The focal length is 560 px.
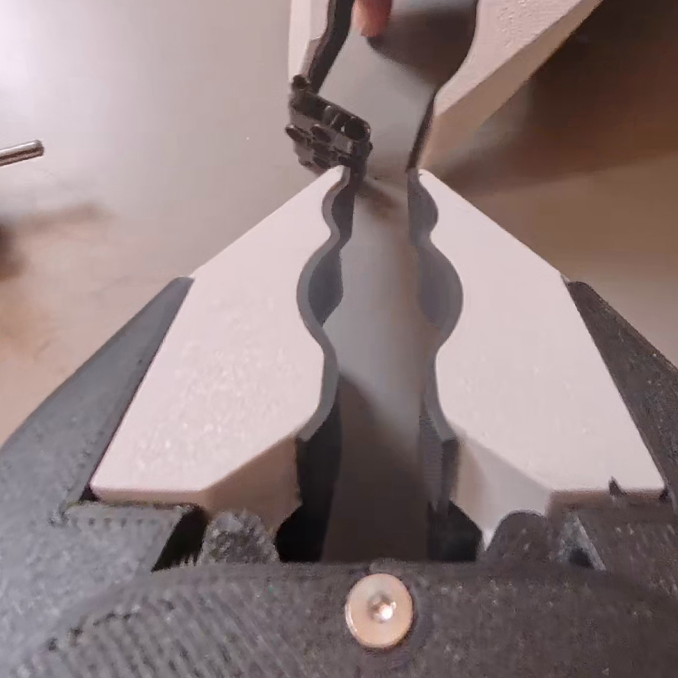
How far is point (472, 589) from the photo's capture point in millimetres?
57

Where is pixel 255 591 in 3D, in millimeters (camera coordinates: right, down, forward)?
(-7, 22, 58)

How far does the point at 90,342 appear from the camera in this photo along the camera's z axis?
0.156m

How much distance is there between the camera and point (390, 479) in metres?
0.152

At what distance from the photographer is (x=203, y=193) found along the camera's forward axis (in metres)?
0.163

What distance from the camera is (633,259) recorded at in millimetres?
161

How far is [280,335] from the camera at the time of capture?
0.087 metres

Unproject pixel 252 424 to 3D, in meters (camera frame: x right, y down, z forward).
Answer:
(-0.011, 0.010, 0.076)

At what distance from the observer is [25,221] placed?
161 mm

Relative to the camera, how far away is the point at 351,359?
0.513 feet

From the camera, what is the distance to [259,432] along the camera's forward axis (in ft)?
0.246

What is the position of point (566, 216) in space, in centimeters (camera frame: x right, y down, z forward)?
(7.1, -3.9, 16.3)
